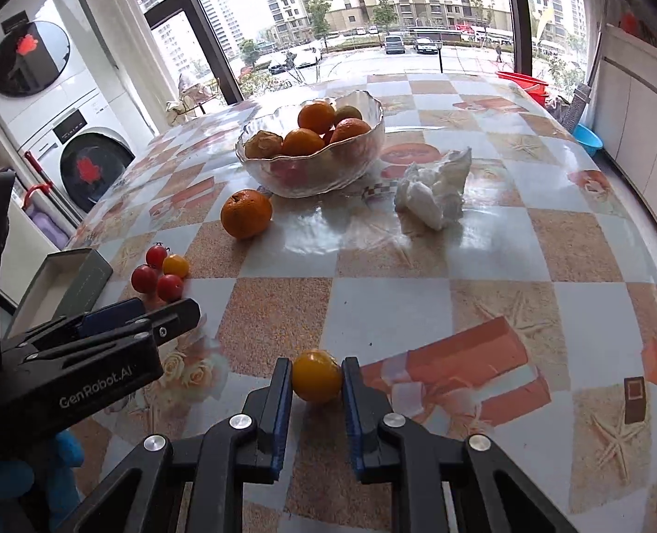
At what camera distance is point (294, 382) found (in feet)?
0.358

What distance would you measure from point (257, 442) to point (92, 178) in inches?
51.72

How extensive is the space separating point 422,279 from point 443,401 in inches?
2.63

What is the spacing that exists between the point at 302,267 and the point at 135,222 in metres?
0.254

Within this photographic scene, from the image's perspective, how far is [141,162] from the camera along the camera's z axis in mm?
472

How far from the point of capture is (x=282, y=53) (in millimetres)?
2633

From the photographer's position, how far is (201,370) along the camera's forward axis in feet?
0.470

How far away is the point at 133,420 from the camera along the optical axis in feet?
0.424

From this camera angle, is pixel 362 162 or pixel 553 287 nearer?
pixel 553 287

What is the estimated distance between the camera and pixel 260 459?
61 mm

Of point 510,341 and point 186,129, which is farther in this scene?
point 186,129

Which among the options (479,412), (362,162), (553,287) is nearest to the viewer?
(479,412)

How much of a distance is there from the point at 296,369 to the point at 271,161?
13.0cm

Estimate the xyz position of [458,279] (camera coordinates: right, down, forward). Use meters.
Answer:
(0.070, 0.006, 0.144)

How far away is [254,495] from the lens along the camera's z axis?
0.095m

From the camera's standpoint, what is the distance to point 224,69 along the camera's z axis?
132.0 centimetres

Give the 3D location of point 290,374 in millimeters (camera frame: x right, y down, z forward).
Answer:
(-14, 42, 104)

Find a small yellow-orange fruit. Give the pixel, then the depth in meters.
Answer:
(316,375), 0.107 meters
